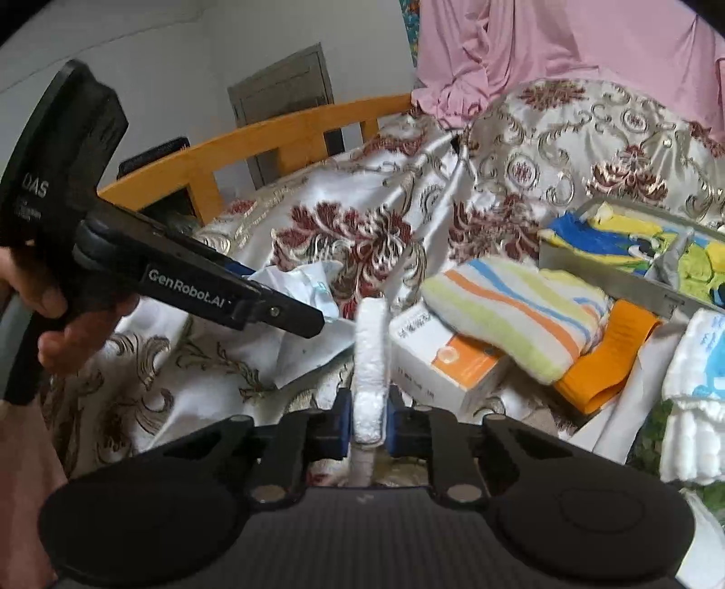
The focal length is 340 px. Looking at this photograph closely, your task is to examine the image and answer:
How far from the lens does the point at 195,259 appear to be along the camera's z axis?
123 millimetres

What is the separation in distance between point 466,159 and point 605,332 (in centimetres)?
40.6

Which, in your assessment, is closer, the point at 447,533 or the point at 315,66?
the point at 447,533

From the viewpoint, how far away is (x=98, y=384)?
0.682ft

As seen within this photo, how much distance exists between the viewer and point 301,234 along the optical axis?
0.321 metres

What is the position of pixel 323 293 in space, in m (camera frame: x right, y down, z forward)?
(-0.027, -0.013, 0.209)

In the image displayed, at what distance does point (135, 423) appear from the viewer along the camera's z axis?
8.19 inches

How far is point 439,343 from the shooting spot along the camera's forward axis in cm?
21.7

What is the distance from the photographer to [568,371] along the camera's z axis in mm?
181

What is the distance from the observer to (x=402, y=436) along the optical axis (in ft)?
0.298

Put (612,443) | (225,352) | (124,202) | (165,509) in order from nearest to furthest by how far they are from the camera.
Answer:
(165,509) < (612,443) < (225,352) < (124,202)

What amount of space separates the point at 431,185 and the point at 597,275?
25.4 cm

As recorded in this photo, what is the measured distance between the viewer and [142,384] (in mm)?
253

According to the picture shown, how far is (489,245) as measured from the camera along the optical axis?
1.233 feet

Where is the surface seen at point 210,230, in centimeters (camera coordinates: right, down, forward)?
(-19.4, -10.5, 37.5)

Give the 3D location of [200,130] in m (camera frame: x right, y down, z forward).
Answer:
(-1.138, -1.259, 1.840)

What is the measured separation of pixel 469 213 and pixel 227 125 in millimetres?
2222

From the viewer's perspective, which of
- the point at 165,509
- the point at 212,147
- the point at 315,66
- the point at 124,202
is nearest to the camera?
the point at 165,509

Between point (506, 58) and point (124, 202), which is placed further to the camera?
point (506, 58)

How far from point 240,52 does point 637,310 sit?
229.3 cm

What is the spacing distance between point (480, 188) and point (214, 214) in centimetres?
44.6

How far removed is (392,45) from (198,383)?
4.669 feet

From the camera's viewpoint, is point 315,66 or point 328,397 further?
point 315,66
